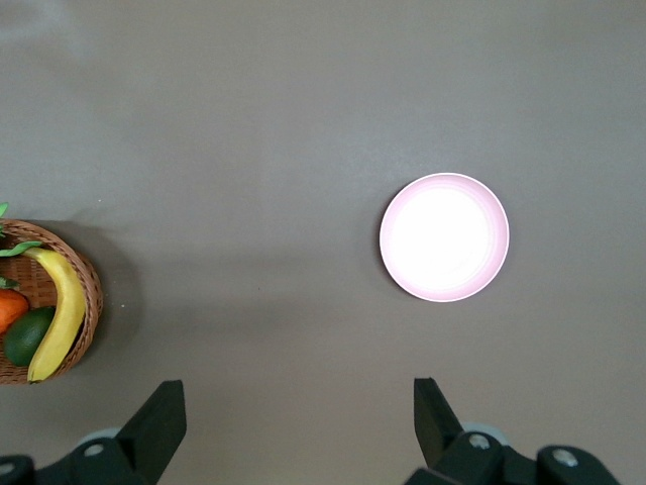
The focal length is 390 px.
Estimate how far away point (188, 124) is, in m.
0.597
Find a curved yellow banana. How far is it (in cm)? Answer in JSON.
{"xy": [57, 343], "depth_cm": 55.5}
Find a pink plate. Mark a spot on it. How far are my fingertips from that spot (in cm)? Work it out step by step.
Where the fingertips would meet: pixel (299, 386), depth ≈ 16.4 cm
Pink plate: pixel (445, 226), depth ≈ 59.9 cm
Ahead = object depth − fingertip depth = 59.9 − 16.4 = 43.5 cm
Right of the fingertips ≈ 19.5 cm
Down from the fingertips ≈ -8.6 cm
Distance = √(ahead² + right² + down²) = √(43.5² + 19.5² + (-8.6)²) = 48.4 cm
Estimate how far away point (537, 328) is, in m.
0.623
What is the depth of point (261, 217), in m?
0.611
